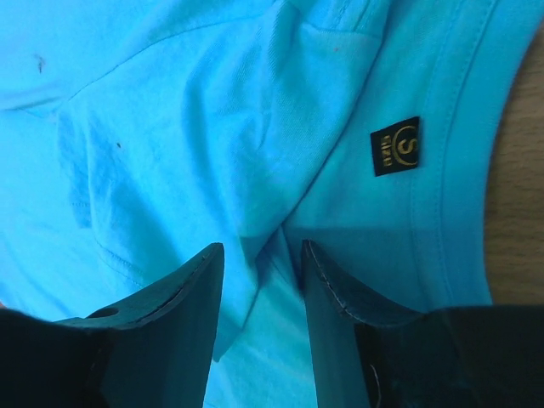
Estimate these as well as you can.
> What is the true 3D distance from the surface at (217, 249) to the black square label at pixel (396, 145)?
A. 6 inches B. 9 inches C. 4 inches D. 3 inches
D
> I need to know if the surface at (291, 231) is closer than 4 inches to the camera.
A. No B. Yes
A
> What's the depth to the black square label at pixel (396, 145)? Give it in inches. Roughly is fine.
4 inches
